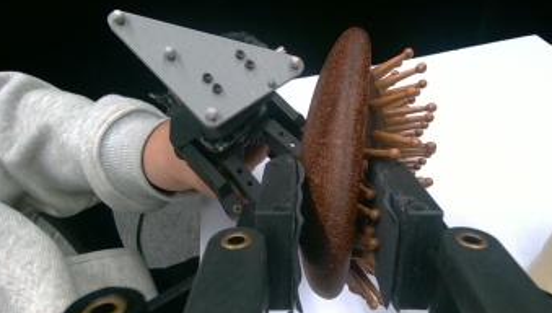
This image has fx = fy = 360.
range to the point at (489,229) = 296 mm
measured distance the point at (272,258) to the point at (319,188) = 22 mm
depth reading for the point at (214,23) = 1163 mm
